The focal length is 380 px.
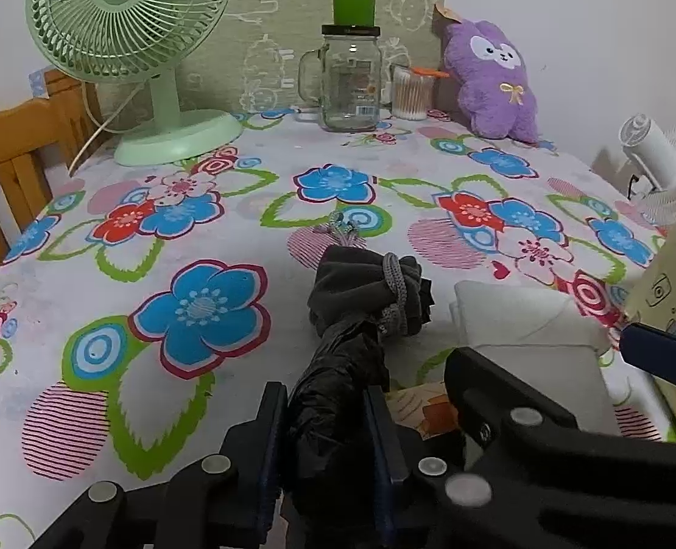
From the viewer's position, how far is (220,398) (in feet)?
0.530

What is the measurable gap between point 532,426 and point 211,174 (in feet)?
1.179

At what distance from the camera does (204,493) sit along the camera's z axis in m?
0.061

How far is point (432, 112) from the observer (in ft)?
1.864

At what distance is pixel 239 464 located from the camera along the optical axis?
0.074m

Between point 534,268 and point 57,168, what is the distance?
27.48 inches

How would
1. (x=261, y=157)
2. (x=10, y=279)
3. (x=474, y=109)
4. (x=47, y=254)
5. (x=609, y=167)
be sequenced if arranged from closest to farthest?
1. (x=10, y=279)
2. (x=47, y=254)
3. (x=261, y=157)
4. (x=474, y=109)
5. (x=609, y=167)

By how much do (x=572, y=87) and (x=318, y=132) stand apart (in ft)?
1.862

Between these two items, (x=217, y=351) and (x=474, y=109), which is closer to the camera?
(x=217, y=351)

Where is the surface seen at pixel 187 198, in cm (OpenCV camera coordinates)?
(-13.4, -7.0, 31.5)

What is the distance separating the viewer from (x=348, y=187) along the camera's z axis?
0.330m

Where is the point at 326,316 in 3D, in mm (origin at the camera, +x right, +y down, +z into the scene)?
(-5, 19, 171)

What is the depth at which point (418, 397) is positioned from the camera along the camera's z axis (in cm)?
13.3

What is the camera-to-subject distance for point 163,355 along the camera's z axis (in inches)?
7.06

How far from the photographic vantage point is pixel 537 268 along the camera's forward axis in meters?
0.247

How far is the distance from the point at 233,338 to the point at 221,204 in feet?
0.506

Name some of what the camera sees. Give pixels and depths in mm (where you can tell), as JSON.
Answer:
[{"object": "glass jar mug", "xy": [352, 80]}, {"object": "purple plush", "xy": [496, 80], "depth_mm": 452}, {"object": "green fan", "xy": [133, 19], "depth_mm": 249}, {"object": "floral tablecloth", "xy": [194, 250], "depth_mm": 253}, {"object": "small swab jar", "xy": [410, 92], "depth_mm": 496}, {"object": "white fan", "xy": [675, 177]}]

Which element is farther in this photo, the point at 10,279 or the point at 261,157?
the point at 261,157
